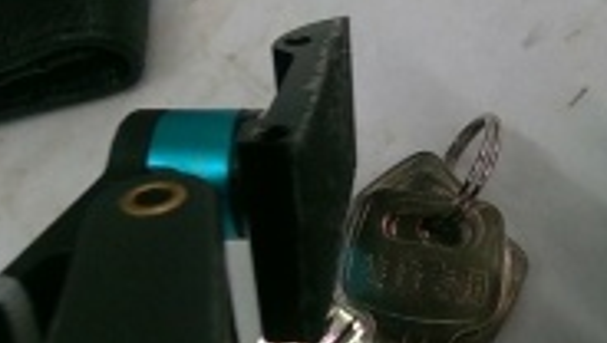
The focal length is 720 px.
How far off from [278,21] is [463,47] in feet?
0.131

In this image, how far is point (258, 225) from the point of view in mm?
79

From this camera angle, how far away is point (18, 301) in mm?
74

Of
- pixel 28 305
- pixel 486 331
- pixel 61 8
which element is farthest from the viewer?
pixel 61 8

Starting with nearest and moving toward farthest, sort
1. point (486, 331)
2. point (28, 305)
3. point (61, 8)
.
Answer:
point (28, 305) → point (486, 331) → point (61, 8)

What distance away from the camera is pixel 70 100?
15.9 centimetres

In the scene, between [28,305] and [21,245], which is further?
[21,245]

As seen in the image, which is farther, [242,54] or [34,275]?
[242,54]

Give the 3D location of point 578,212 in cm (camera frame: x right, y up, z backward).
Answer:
(4.3, -0.7, -10.8)

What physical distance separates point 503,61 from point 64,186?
0.088m

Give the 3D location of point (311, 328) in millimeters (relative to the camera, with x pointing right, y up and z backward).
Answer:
(1, -18, -84)

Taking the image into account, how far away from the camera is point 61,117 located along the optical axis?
0.159 m

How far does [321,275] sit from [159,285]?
0.98 inches

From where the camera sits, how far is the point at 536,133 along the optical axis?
0.381 ft

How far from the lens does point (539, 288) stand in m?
0.106

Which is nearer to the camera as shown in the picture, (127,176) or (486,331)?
(127,176)

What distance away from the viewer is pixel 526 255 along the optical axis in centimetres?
10.9

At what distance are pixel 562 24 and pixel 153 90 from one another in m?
0.083

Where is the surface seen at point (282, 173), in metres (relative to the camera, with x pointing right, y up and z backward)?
(-0.002, 0.000, -0.077)

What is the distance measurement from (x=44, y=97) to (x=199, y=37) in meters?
0.034

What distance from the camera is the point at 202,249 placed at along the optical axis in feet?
0.225

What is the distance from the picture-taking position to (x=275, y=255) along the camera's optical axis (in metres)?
0.080

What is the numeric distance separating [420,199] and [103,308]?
0.186ft
